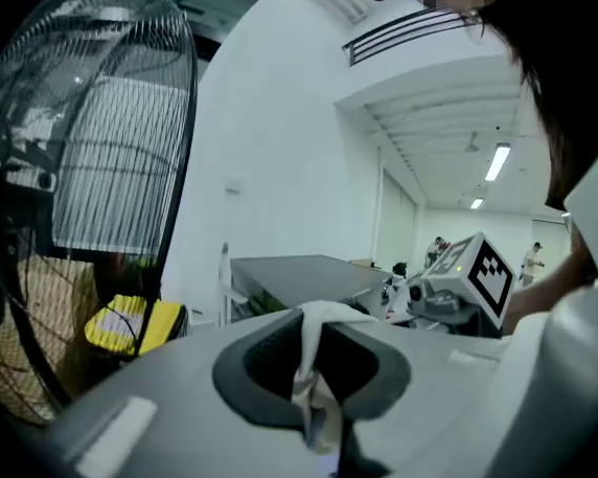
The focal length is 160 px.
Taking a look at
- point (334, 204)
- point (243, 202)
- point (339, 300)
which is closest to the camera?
point (339, 300)

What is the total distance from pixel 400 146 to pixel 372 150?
801 millimetres

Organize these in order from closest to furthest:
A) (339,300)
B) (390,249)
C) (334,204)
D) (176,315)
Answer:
(339,300), (176,315), (334,204), (390,249)

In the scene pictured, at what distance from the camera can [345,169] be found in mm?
1516

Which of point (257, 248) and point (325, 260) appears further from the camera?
point (257, 248)

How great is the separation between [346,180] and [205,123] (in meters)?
1.341

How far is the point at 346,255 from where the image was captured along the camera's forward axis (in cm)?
172.7

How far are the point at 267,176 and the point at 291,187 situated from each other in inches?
8.18

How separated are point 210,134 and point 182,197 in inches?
15.42

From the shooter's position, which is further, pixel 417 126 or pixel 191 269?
pixel 417 126

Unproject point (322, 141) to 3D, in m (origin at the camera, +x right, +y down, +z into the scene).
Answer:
(0.207, -0.874, 1.263)

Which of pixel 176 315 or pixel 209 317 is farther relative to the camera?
pixel 209 317

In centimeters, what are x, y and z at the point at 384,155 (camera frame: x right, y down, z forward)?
(138.8, -136.5, 218.4)

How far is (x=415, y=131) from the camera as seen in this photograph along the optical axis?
1.641 metres

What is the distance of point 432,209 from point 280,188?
5.832 metres

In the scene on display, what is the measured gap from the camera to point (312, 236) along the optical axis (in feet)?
4.385

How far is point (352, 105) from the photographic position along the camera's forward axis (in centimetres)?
127.2

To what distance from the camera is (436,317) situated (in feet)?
0.348

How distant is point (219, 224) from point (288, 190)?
536mm

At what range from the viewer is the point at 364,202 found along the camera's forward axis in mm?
1847

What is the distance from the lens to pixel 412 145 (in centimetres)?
199.9

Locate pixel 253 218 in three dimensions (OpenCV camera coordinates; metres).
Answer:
(-0.292, -0.133, 0.985)

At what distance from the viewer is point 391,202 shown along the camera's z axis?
2.811m
